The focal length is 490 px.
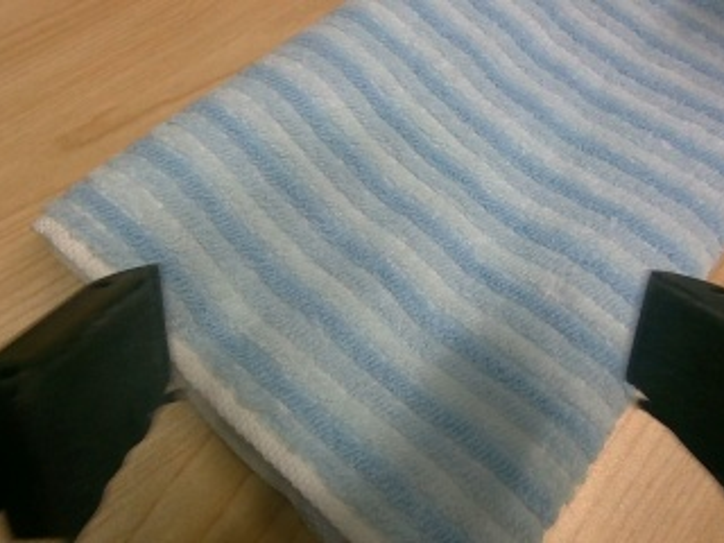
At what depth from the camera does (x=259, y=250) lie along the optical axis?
127mm

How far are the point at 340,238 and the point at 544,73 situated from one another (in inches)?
3.89

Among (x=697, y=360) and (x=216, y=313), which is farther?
(x=216, y=313)

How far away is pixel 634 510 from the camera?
0.419 feet

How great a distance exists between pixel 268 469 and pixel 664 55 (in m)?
0.202

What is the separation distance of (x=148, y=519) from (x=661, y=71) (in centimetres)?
22.0

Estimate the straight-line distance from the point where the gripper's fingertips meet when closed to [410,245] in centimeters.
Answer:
2.7

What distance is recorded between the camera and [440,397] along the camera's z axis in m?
0.118

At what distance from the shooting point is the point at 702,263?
0.464 feet

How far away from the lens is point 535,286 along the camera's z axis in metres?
0.132

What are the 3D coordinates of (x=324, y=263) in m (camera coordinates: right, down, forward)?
(-0.010, -0.002, 0.129)

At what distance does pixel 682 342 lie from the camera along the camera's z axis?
79mm

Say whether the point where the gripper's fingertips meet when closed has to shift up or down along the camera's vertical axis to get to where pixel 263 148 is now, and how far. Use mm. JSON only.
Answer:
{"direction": "up", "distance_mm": 41}

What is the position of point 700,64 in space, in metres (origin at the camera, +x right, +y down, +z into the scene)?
(0.128, -0.078, 0.187)

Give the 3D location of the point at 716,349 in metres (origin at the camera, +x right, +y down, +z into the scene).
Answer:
(0.052, 0.012, 0.073)

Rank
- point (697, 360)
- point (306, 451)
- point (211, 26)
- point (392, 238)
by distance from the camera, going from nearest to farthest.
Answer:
point (697, 360)
point (306, 451)
point (392, 238)
point (211, 26)

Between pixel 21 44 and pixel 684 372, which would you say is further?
pixel 21 44

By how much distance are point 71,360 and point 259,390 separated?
0.178 ft

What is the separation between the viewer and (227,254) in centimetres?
12.4

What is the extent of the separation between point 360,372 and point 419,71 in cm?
9.8

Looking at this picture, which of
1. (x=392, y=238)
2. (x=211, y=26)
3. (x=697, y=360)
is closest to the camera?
(x=697, y=360)

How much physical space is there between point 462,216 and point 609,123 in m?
0.069

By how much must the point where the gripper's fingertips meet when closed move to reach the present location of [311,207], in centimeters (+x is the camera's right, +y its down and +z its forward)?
(-2.2, -2.4, 2.1)

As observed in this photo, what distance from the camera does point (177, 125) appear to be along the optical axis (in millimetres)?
130

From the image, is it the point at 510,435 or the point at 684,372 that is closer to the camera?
the point at 684,372

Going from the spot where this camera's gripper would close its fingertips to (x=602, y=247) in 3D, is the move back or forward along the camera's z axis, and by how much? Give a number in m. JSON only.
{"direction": "forward", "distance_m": 0.027}

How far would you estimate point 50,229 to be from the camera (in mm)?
112
